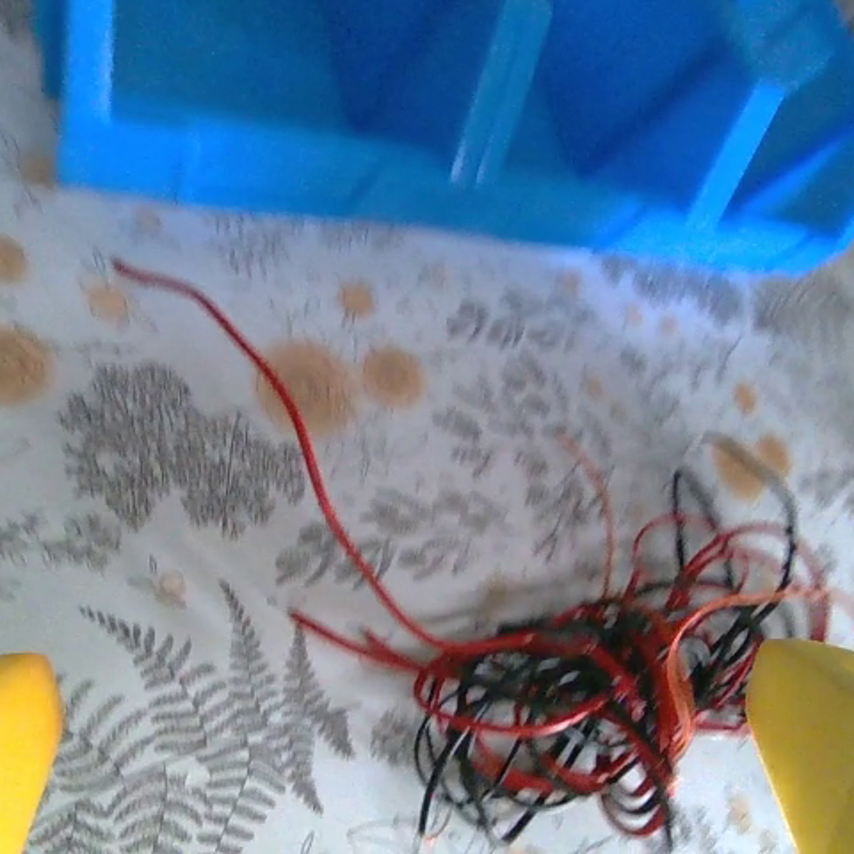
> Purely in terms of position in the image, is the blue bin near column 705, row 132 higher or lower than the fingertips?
Higher.
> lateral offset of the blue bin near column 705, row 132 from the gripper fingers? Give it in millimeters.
right: 156
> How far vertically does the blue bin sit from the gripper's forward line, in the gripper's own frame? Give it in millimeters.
up: 55
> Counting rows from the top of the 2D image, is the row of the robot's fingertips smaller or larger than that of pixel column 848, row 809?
Smaller.
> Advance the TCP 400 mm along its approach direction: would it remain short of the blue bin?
No.
